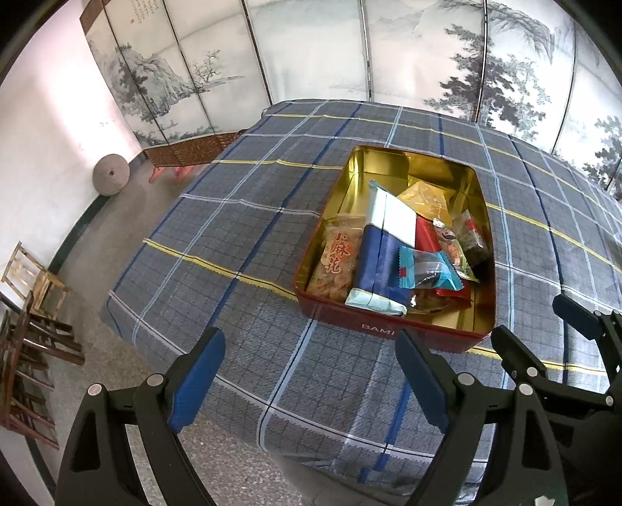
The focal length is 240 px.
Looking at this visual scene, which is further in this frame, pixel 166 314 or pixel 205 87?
pixel 205 87

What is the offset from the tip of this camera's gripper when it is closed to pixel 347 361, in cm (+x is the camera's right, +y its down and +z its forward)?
(3.4, 5.1, 6.8)

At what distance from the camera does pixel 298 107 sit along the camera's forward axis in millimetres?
545

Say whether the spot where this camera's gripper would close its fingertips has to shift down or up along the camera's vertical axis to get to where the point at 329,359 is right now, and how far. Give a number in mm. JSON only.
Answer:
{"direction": "down", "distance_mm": 50}

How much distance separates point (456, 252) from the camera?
7.45 inches

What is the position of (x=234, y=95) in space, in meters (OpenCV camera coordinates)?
(-0.408, -0.920, 1.017)

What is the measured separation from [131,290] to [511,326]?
0.486 m

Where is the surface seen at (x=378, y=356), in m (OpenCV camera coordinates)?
(0.060, 0.081, 0.196)

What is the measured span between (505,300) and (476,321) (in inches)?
2.22

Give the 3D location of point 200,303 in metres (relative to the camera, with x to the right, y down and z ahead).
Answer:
(-0.127, 0.044, 0.254)

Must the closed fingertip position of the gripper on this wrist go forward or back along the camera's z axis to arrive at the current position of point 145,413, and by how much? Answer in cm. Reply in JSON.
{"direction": "back", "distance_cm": 8.2}

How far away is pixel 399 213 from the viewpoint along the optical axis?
0.696 feet

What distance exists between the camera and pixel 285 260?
26.6 centimetres

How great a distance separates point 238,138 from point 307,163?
230 millimetres

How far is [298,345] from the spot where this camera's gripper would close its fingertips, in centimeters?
9.2

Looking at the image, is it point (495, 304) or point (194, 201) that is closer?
point (495, 304)

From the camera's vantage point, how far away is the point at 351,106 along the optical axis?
50.8 centimetres

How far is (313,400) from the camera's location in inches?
6.99

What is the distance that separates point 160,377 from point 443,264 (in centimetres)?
19.8

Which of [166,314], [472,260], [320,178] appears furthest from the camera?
[320,178]

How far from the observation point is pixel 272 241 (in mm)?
286

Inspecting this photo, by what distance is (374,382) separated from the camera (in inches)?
7.16

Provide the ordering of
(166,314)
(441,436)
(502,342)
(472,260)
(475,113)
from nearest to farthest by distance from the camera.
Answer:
(502,342) → (441,436) → (472,260) → (166,314) → (475,113)

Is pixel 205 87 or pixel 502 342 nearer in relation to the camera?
pixel 502 342

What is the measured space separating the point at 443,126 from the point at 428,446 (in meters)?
0.582

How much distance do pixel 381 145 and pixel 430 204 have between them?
19.6cm

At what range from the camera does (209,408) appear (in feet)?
0.616
